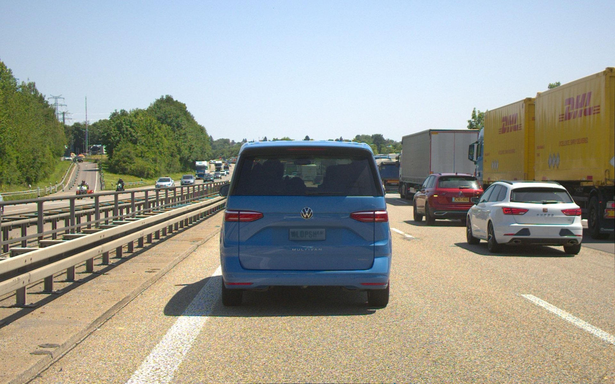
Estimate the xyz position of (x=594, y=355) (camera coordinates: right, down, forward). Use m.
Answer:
(2.42, 1.39, 9.18)

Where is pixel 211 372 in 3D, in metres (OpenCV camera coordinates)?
(-0.71, 1.40, 8.36)

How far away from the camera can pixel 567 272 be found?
17.1 meters

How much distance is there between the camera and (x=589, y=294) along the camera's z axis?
45.9 feet

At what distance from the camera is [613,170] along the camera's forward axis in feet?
84.3

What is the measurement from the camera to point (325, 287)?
11.3 metres

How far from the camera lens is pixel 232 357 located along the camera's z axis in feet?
29.4

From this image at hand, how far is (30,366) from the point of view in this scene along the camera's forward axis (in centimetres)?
808

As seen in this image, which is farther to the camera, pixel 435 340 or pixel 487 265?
pixel 487 265

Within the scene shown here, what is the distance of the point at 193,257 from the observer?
1919 cm

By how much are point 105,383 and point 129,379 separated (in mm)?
260

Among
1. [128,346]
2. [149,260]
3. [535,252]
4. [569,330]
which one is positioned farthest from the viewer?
[535,252]

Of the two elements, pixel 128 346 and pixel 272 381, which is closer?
pixel 272 381

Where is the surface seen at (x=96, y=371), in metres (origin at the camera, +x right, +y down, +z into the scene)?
(-1.58, 1.37, 8.28)

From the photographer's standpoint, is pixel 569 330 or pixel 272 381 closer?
pixel 272 381

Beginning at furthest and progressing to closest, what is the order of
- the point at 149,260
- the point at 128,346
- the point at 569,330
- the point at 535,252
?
the point at 535,252
the point at 149,260
the point at 569,330
the point at 128,346

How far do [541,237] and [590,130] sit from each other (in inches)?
326

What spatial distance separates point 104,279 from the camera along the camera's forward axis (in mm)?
14471

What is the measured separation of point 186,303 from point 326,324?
2.30 m

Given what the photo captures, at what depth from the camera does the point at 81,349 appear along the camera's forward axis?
9316 mm

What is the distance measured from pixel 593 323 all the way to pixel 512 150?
2711 centimetres

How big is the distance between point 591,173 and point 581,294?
14188mm

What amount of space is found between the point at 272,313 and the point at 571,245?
10.4 m
